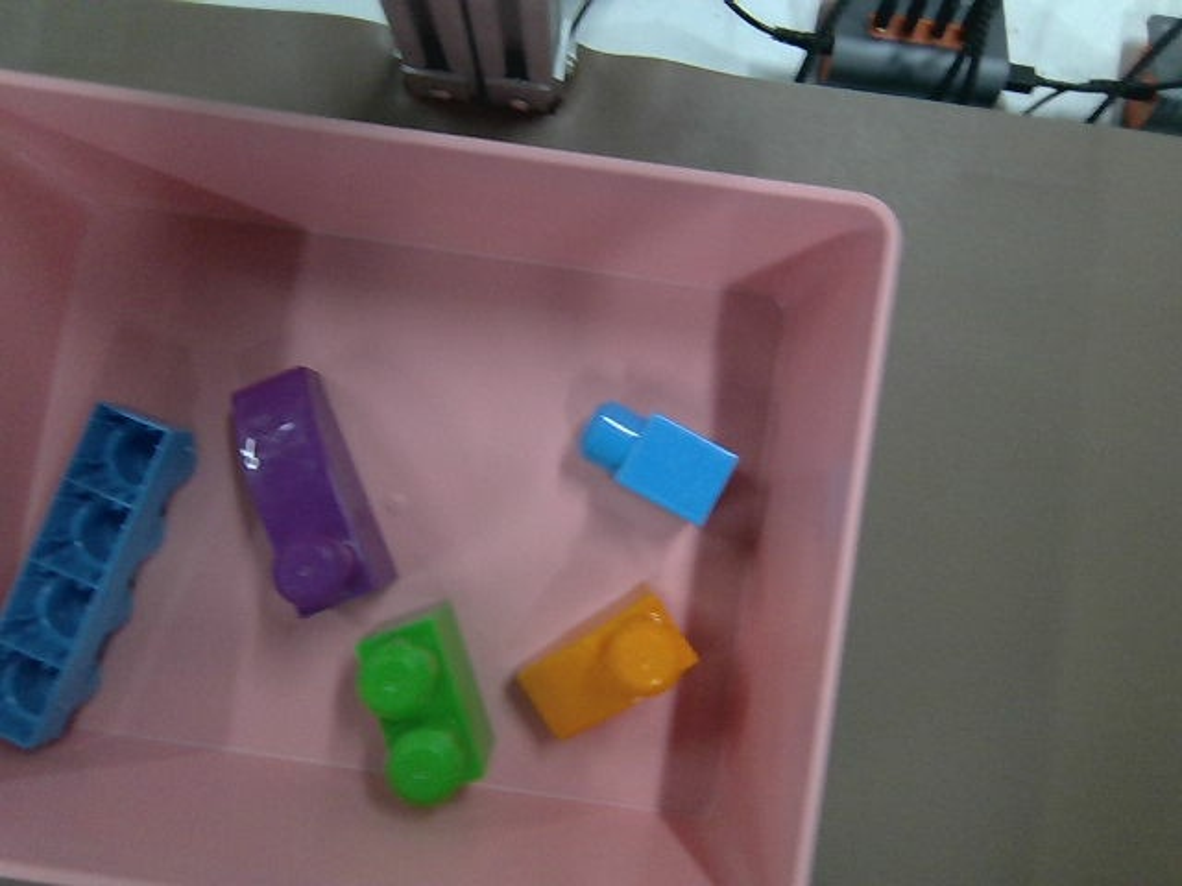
length of the green block (centimetres) = 6
depth to the green block (centimetres) = 30
